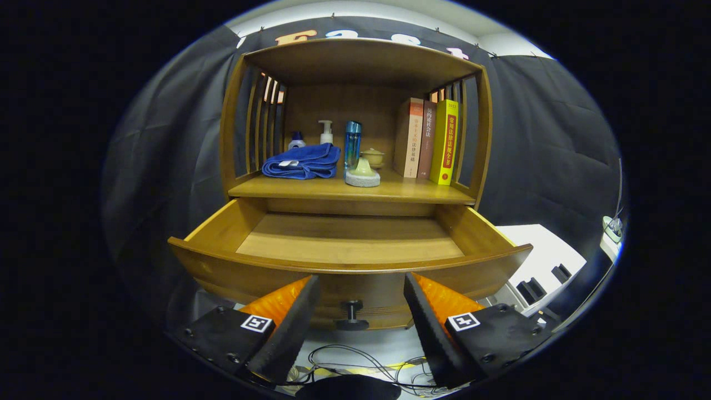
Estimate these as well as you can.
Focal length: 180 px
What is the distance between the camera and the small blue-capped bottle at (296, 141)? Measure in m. 0.572 m.
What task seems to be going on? Opening or closing a drawer
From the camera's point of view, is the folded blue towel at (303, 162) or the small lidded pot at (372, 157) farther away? The small lidded pot.
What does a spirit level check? Whether a surface is level
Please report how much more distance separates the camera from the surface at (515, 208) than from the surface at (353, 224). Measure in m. 0.603 m.
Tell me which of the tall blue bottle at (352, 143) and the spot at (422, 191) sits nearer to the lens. The spot at (422, 191).
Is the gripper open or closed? The gripper is open.
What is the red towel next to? The towel is blue; it's by some bottles.
